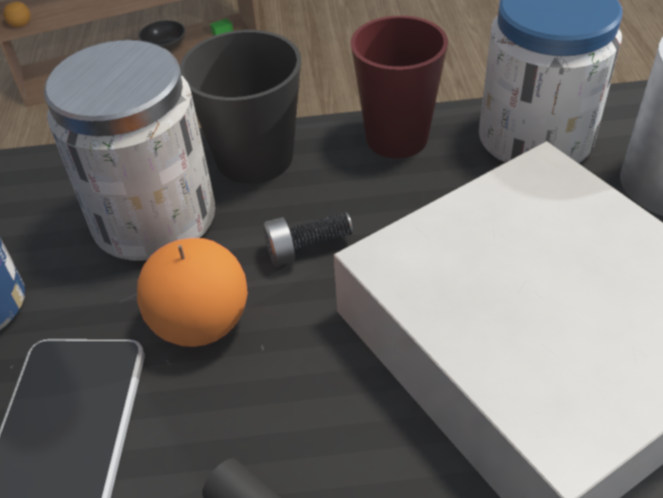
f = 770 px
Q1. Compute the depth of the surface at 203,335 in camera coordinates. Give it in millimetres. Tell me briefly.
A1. Its depth is about 440 millimeters.

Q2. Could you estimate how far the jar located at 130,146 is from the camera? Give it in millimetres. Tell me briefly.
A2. The depth is 442 millimeters.

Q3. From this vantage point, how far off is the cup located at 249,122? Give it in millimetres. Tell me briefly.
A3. 513 millimeters or so.

